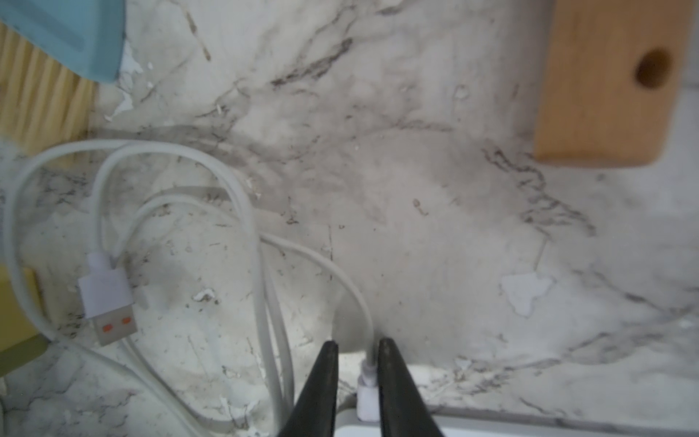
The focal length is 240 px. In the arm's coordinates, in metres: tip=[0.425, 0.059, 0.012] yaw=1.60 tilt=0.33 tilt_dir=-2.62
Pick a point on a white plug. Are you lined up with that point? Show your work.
White plug: pixel (367, 381)
Spot straight below the gripper: (354, 347)
Gap right in the image ≈ 0.006 m
Gap up in the image ≈ -0.010 m
Image right, in the arm's axes = (cos(yaw), sin(yaw)) = (cos(1.60), sin(1.60)) = (-0.029, 1.000)
Image up, in the arm's axes = (-sin(yaw), cos(yaw)) = (-1.000, -0.029)
Move = gap right * image right + gap up * image up = 0.006 * (-0.029, 1.000) + (-0.010) * (-1.000, -0.029) = (0.010, 0.006) m
Goal = tip + move = (0.425, 0.059) + (0.010, 0.006) = (0.435, 0.065) m
Distance to move = sqrt(0.010^2 + 0.006^2) = 0.012 m
Lined up (within 0.02 m)? 0.012 < 0.02, so yes
